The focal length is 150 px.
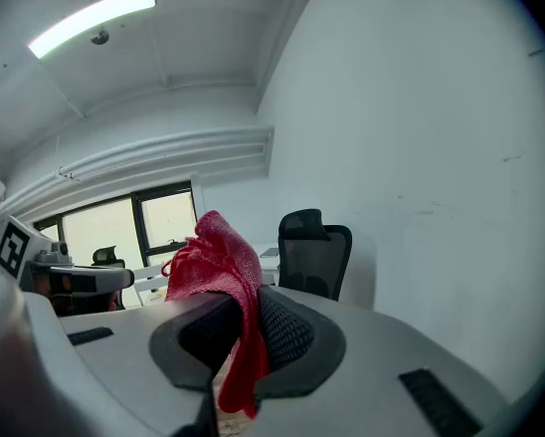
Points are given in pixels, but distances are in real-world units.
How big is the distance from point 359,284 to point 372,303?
15.1 centimetres

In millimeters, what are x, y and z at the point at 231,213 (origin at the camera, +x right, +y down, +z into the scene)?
(-521, -61, 1849)

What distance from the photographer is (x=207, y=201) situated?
5.758 ft

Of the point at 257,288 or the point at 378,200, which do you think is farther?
the point at 378,200

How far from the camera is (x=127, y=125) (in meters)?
1.217

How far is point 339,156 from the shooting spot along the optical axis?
88.4 cm

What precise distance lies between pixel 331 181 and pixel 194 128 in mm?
1723

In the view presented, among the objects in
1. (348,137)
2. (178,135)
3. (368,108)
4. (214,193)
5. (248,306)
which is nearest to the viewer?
(248,306)

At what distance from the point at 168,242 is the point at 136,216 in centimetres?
59.1

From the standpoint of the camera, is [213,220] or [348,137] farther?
[348,137]

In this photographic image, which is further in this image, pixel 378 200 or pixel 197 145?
pixel 197 145

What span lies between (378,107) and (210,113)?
1913mm

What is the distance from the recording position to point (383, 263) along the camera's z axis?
746 millimetres

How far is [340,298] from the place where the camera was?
1117 millimetres

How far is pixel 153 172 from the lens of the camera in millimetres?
1497

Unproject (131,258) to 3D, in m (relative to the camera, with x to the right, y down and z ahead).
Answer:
(-1.962, 0.596, 1.564)

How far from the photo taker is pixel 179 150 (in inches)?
55.19

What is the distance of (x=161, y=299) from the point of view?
1.221 metres

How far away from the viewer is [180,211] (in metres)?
1.857

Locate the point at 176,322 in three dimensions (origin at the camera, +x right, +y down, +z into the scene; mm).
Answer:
(-43, 49, 53)

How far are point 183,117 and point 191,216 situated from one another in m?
1.345

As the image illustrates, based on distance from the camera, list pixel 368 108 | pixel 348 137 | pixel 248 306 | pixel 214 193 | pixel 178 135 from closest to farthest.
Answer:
pixel 248 306, pixel 368 108, pixel 348 137, pixel 178 135, pixel 214 193

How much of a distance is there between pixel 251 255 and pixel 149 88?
2774 mm
